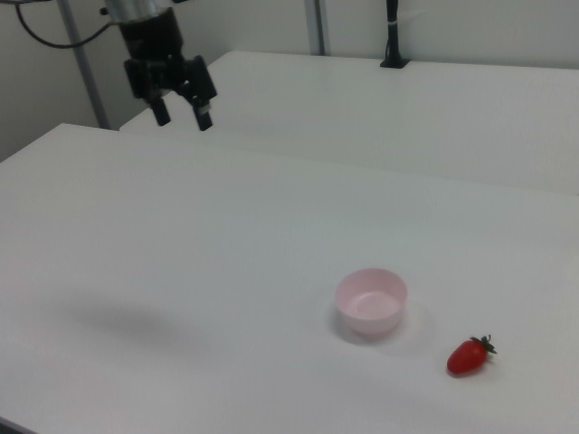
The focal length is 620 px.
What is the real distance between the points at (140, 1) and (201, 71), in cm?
11.5
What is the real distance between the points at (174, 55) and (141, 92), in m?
0.11
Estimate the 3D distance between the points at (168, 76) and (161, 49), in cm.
4.1
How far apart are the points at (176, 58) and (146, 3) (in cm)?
8.2
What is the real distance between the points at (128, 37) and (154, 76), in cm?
7.1
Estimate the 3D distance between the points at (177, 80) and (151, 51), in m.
0.05
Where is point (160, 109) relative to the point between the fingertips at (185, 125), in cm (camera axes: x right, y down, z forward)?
-3.9, -2.6, 1.5
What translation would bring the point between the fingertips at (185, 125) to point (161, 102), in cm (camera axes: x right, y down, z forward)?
-3.8, -3.5, 1.5
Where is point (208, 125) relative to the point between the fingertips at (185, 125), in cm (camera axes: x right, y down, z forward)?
4.0, 0.4, -3.7
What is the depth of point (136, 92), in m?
0.91
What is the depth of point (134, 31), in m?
0.80
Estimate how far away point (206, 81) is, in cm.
83.4
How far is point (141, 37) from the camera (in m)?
0.80
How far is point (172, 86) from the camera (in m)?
0.84
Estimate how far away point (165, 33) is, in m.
0.81
